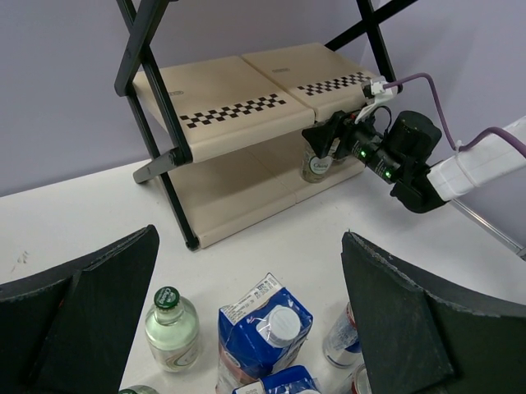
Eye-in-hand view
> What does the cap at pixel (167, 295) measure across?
about 2.6 cm
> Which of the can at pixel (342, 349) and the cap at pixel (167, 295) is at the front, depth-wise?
the cap
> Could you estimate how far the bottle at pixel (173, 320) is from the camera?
about 35.8 cm
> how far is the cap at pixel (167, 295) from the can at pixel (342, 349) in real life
about 25.4 cm
